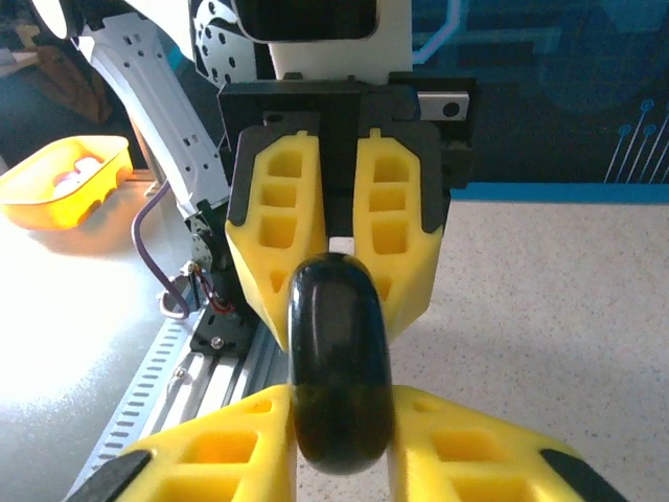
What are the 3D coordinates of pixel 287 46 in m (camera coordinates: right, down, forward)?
(-0.018, -0.077, 0.151)

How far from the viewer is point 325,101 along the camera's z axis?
14.4 cm

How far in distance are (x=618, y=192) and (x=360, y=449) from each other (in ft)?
2.612

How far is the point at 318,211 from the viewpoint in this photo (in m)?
0.130

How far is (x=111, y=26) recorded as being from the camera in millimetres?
372

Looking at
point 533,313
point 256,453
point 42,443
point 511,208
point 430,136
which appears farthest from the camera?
point 511,208

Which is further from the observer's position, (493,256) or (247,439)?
(493,256)

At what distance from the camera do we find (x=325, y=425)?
7.6 centimetres

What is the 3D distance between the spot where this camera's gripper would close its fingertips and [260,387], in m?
0.369

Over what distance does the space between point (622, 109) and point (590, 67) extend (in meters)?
0.094

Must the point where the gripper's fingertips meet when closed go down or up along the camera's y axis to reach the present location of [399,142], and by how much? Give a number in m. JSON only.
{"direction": "up", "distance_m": 0.071}

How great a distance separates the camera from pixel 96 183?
2.350ft

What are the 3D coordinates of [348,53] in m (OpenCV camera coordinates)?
(0.005, -0.074, 0.150)

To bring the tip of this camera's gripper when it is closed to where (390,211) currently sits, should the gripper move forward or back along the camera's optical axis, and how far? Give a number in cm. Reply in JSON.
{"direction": "forward", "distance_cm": 2.8}

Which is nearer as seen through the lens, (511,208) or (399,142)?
(399,142)

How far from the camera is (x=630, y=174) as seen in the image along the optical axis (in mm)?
708

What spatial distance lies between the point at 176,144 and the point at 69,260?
35.2 cm

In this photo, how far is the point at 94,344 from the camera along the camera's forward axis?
49.4 centimetres

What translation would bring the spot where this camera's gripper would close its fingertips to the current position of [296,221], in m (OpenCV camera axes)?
(-0.013, -0.045, 0.028)

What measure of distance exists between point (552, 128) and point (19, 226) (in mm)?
914

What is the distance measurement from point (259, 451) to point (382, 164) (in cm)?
9.3

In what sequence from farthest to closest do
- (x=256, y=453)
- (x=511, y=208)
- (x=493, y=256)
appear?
1. (x=511, y=208)
2. (x=493, y=256)
3. (x=256, y=453)

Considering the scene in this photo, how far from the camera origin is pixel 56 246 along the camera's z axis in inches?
25.91

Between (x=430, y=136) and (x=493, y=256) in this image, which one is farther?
(x=493, y=256)

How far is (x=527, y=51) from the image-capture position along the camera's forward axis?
0.610 meters

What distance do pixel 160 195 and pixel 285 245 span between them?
0.353 m

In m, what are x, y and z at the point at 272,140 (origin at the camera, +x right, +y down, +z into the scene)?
(-0.021, -0.037, 0.133)
